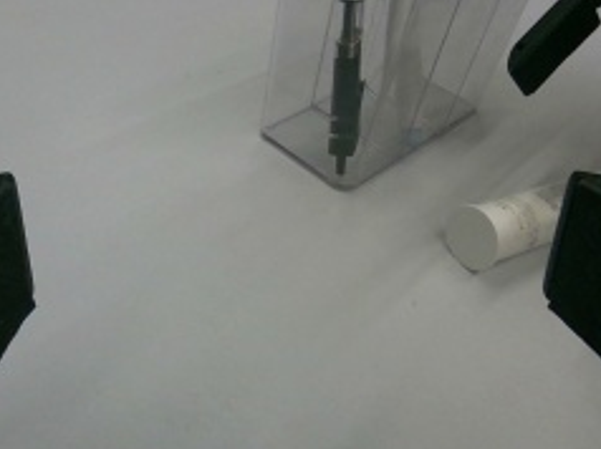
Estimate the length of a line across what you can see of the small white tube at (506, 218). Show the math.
Physical size ≈ 2.2 cm
Endpoints: (502, 199), (515, 253)
Size in the image = sqrt((515 - 502)^2 + (253 - 199)^2) = 56 px
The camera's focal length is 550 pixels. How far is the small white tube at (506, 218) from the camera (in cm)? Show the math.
Depth = focal length * physical size / size in the image = 550 * 2.2 / 56 = 21.6 cm
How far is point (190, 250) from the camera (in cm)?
21.8
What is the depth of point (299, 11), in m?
0.22
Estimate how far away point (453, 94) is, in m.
0.27
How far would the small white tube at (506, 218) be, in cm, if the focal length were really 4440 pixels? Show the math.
Depth = focal length * physical size / size in the image = 4440 * 2.2 / 56 = 174.4 cm
